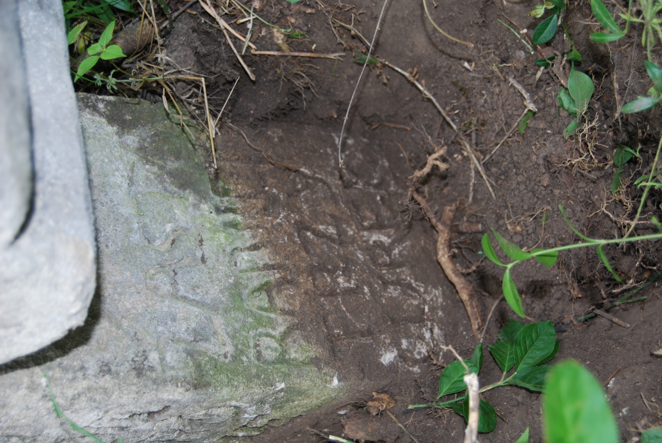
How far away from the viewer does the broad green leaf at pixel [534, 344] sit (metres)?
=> The depth is 0.428 m.
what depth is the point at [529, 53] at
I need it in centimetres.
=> Roughly 46.4 cm.
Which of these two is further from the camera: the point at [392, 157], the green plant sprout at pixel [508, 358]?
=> The point at [392, 157] is further.
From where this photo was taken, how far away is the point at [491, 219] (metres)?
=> 0.496 m from the camera.
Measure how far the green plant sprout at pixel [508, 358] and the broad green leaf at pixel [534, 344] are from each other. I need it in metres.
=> 0.026 m
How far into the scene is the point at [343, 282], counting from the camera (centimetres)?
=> Maybe 45.2 cm.
